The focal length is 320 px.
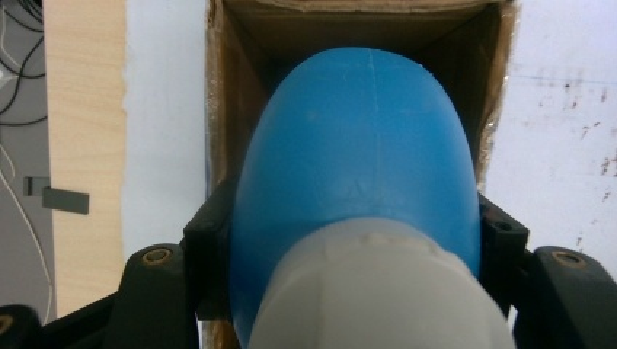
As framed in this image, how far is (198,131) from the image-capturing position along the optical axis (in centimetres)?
28.1

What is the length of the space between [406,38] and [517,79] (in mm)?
179

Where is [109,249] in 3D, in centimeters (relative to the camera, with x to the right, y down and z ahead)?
(-20.1, 7.5, 31.6)

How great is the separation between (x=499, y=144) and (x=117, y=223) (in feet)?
1.197

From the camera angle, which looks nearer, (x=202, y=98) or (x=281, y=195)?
(x=281, y=195)

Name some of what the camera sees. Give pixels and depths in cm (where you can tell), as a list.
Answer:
- blue bottle (364, 146): 7.2 cm
- white cap (379, 290)
- box (224, 109): 11.7 cm

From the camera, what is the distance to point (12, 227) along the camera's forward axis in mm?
1069

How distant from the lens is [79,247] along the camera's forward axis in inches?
12.53

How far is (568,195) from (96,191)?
1.436ft

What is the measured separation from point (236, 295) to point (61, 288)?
0.358m

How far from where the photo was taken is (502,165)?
273 millimetres

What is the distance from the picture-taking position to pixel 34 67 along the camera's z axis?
947 mm

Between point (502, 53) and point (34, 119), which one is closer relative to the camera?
point (502, 53)

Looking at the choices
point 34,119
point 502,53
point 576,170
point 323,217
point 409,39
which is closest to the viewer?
point 323,217

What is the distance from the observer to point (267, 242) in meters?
0.071

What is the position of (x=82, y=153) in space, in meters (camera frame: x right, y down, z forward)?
(-0.219, -0.021, 0.302)

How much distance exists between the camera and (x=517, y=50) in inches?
10.17

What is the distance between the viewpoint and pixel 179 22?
0.878 feet
